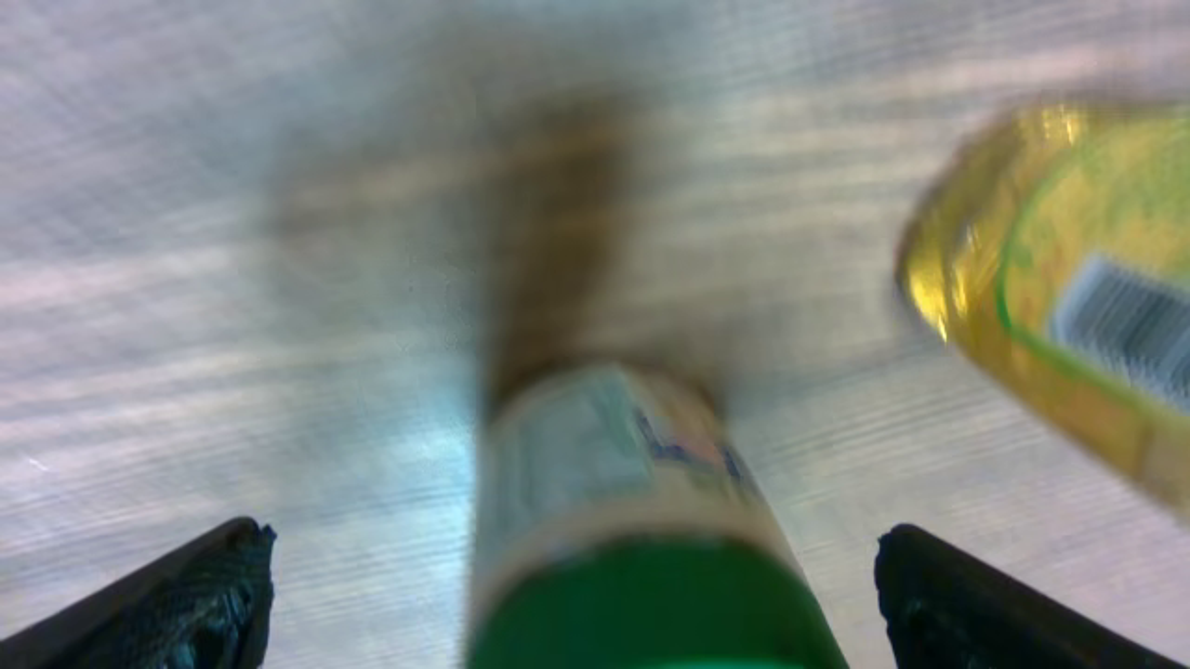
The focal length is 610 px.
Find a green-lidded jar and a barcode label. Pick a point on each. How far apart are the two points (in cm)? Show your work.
Green-lidded jar: pixel (638, 575), depth: about 8.9 cm
Barcode label: pixel (1122, 314), depth: about 10.0 cm
Difference in the image plane: about 9.1 cm
Depth difference = 10.0 - 8.9 = 1.1 cm
Distance = sqrt(difference in the image plane^2 + depth difference^2) = sqrt(9.1^2 + 1.1^2) = 9.2 cm
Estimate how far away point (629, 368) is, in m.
0.15
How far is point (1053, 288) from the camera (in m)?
0.11
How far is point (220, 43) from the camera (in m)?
0.11
